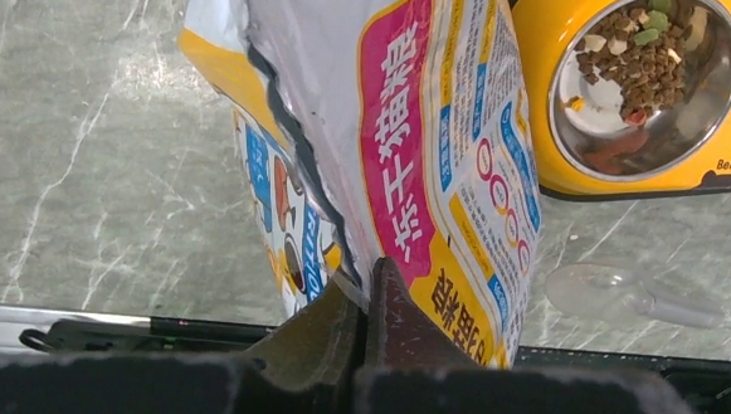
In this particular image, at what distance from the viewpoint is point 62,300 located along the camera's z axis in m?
0.477

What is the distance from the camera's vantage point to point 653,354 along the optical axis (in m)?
0.568

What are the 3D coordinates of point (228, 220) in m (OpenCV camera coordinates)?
(-0.110, 0.011, 0.447)

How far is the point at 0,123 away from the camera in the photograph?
1.290 ft

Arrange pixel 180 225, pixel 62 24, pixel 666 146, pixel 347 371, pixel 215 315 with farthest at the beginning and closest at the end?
pixel 215 315 → pixel 180 225 → pixel 666 146 → pixel 62 24 → pixel 347 371

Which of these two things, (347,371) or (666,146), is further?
(666,146)

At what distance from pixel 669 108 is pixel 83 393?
0.459m

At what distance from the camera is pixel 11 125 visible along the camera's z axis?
0.394 m

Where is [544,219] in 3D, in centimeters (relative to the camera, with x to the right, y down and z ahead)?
(15.6, 1.1, 46.5)

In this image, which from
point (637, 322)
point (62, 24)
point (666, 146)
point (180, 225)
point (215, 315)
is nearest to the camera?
point (62, 24)

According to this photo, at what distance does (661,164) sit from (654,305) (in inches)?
7.84

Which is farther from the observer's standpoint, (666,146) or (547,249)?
(547,249)

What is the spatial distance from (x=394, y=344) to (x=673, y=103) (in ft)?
1.339

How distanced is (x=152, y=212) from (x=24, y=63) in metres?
0.134

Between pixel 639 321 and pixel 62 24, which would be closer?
pixel 62 24

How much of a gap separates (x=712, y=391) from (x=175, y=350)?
0.571 m

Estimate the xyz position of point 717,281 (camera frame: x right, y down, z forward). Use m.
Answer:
(0.352, 0.074, 0.520)

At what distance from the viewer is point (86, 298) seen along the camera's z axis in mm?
478

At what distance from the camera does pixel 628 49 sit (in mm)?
376

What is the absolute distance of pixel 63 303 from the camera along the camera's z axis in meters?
0.479

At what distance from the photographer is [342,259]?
4.94 inches

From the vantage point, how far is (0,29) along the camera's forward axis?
36.1 cm

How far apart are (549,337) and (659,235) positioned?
147mm
